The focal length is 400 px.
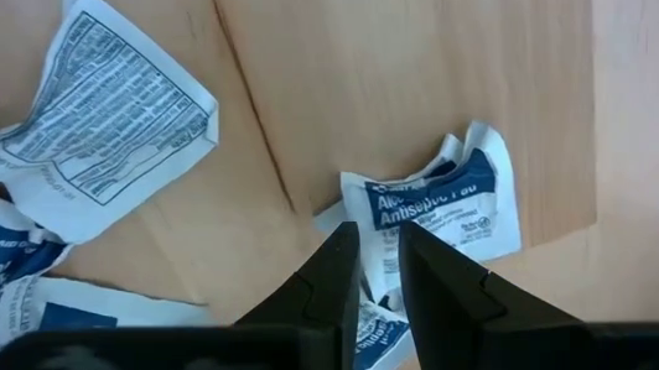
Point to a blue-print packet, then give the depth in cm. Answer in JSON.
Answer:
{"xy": [432, 207], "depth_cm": 11.4}

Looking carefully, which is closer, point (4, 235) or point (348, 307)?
point (348, 307)

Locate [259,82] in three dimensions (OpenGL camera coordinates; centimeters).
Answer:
(-1.7, 2.5, -10.0)

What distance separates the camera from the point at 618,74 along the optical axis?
112 millimetres

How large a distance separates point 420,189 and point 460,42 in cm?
4.1

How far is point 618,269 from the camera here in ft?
0.473

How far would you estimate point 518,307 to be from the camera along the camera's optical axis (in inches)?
2.40

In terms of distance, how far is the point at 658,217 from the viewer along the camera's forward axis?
137 mm

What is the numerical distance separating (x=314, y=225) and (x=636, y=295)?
0.133 meters

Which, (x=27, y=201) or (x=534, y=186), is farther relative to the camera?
(x=534, y=186)

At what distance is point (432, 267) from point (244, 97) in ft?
0.199

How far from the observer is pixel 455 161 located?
11.3 centimetres

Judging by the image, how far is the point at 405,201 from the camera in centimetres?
11.2

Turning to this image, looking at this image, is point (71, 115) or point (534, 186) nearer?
point (71, 115)

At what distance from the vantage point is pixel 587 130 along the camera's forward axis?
0.118m

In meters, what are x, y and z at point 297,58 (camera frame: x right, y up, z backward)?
(-0.008, 0.031, -0.099)

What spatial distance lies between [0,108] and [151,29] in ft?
0.128

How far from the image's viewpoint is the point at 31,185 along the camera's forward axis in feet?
0.307
